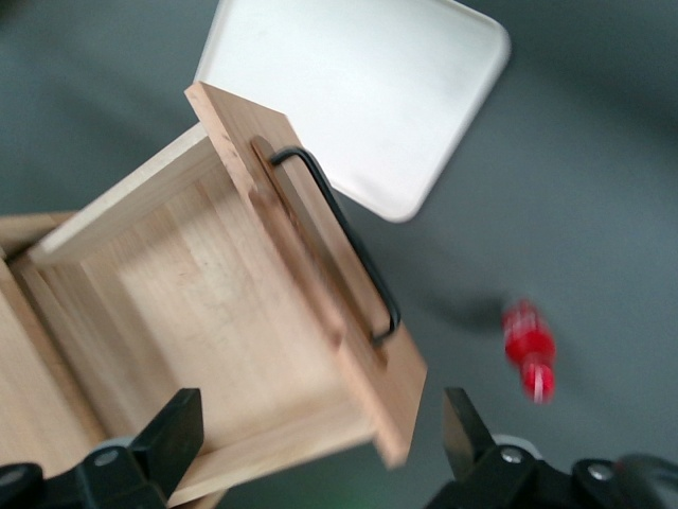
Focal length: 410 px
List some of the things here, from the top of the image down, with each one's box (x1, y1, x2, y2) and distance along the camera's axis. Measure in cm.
- white tray: [196, 0, 510, 222]; 53.7 cm
- wooden drawer: [0, 83, 426, 505]; 37.0 cm
- red bottle: [502, 299, 556, 404]; 41.0 cm

